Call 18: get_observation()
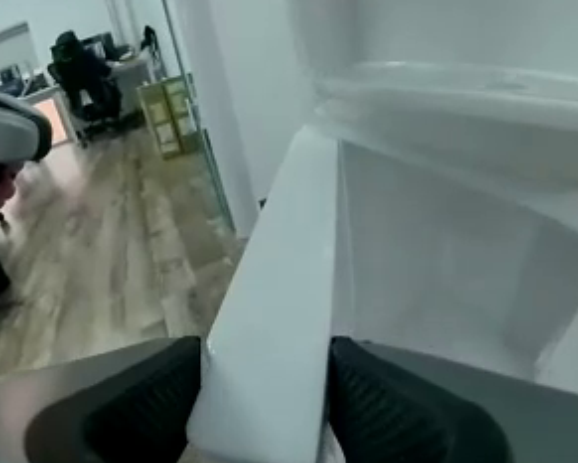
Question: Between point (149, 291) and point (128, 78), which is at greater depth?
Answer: Point (128, 78)

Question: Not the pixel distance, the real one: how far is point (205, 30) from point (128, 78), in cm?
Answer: 320.4 centimeters

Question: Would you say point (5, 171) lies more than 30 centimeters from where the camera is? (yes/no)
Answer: No

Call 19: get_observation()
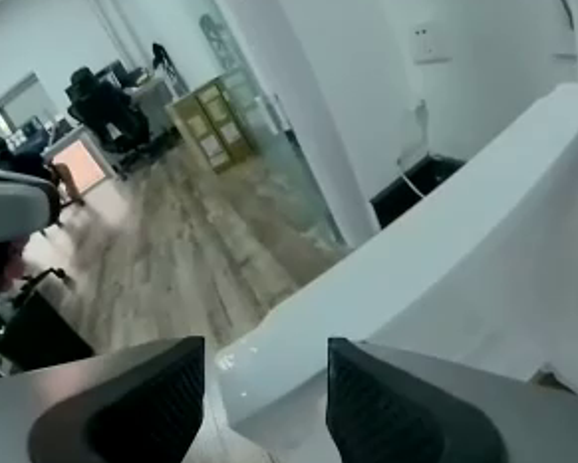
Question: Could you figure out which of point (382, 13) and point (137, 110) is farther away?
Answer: Point (137, 110)

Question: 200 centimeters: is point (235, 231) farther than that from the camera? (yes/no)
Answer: No

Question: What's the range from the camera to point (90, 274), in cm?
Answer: 139.5 centimeters

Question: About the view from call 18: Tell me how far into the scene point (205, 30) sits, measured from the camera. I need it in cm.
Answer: 56.5 centimeters

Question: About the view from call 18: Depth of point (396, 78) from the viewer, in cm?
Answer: 17.1 centimeters

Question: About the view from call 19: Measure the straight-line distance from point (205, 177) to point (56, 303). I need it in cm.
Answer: 109.2 centimeters

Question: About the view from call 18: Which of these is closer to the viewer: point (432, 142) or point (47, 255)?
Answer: Point (432, 142)

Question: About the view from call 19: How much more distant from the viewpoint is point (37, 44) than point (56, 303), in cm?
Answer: 118.6 centimeters

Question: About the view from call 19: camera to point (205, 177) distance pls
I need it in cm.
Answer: 169.7 centimeters

